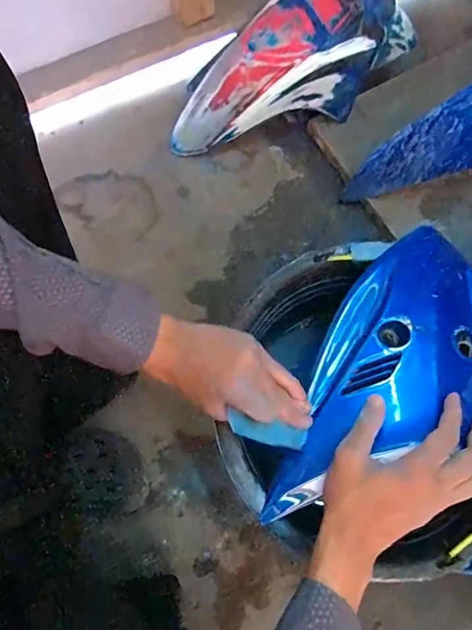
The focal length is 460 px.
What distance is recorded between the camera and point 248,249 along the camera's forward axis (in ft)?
2.540

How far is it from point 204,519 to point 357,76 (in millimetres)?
725

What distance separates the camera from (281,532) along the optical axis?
648 mm

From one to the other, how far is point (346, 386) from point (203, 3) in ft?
2.203

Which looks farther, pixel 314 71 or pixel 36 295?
pixel 314 71

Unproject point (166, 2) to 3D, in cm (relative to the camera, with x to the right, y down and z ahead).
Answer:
(-10.8, -48.2, 73.5)

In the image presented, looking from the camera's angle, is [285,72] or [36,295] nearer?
[36,295]

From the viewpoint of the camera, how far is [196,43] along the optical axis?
0.795 m

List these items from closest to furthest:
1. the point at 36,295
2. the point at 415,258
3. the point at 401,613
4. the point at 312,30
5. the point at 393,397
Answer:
1. the point at 36,295
2. the point at 393,397
3. the point at 415,258
4. the point at 401,613
5. the point at 312,30

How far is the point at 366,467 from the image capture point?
0.377 m

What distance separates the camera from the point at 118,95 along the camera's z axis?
0.801 meters

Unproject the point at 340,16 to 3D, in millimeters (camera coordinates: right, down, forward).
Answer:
(154, -437, 700)

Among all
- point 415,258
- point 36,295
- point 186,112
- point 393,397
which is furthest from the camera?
point 186,112

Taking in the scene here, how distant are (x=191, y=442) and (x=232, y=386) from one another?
0.325 metres

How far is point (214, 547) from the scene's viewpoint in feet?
2.113

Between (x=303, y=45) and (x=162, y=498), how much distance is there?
71.0cm

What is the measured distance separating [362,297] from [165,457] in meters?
0.382

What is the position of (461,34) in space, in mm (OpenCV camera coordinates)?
(500, -617, 1054)

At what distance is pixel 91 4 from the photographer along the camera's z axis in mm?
655

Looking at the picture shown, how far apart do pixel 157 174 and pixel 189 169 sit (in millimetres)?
55

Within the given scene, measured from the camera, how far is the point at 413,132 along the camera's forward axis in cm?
66.2

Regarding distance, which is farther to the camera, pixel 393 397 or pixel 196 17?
pixel 196 17

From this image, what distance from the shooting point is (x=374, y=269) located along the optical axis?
0.481 metres
